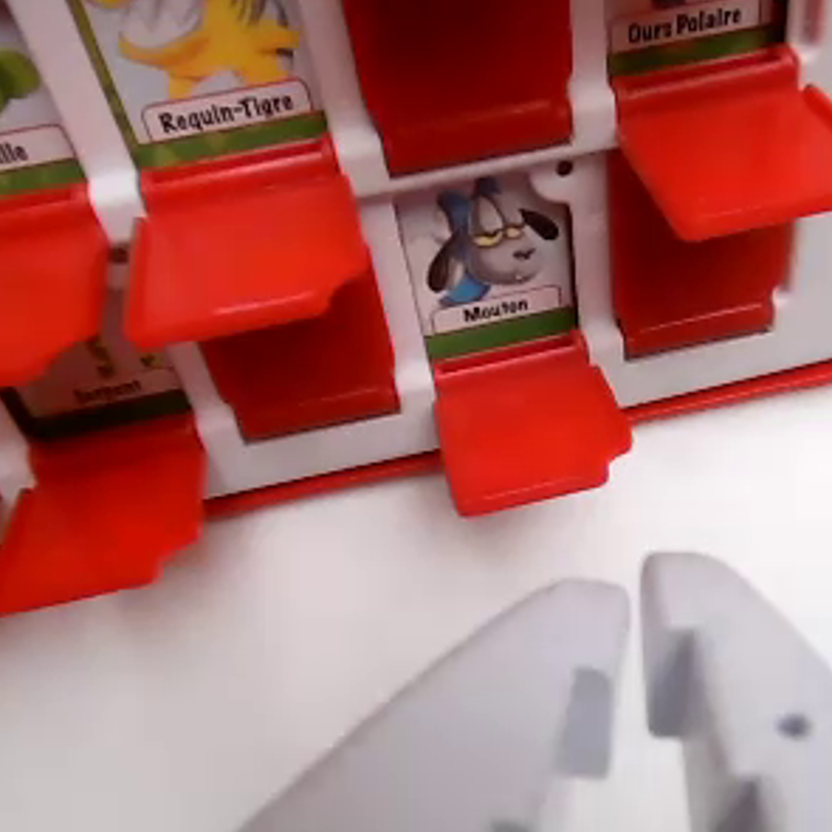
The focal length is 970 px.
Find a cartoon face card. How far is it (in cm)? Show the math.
Position in the image: (181, 1)
Opposite edges: (88, 50), (294, 2)
Size in pixels = √((294 - 88)² + (50 - 2)²) = 212 px
True size ≈ 2.5 cm
Depth = focal length · true size / size in pixels = 970 · 2.5 / 212 = 11.4 cm
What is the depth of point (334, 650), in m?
0.171
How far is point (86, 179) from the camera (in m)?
0.127
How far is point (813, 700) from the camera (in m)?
0.080
